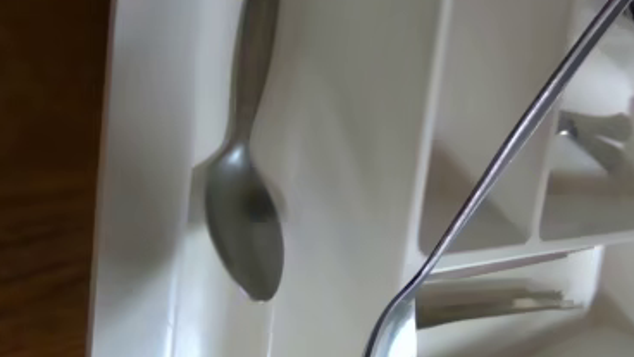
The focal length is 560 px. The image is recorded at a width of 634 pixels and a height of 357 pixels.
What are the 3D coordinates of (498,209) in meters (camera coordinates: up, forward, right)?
(-0.013, 0.221, 0.073)

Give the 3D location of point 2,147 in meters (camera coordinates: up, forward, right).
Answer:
(0.007, 0.136, -0.073)

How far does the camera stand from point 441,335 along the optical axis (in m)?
0.268

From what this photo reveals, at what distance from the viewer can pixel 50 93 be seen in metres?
0.142

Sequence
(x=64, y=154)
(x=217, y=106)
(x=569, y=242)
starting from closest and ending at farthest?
(x=64, y=154)
(x=217, y=106)
(x=569, y=242)

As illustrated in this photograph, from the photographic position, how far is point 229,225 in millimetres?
177

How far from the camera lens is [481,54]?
0.230 meters

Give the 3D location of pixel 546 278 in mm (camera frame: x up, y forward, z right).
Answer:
(-62, 334, 142)

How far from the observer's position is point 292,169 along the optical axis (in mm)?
189

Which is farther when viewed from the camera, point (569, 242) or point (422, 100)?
point (569, 242)

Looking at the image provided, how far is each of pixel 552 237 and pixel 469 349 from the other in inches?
3.34

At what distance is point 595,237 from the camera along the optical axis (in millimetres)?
273

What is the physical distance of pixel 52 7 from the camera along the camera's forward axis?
13.9 centimetres

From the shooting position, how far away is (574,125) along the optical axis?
12.47 inches

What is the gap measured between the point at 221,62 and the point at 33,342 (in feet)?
0.297

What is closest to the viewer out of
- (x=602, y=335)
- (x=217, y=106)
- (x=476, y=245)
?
(x=217, y=106)

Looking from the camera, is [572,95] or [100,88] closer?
[100,88]

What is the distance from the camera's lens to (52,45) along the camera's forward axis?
5.51 inches

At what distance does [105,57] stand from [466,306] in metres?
0.204

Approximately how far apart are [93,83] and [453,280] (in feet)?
0.600

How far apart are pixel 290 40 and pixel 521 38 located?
0.099m

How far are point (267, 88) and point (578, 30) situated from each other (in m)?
0.124

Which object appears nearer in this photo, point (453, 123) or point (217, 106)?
point (217, 106)
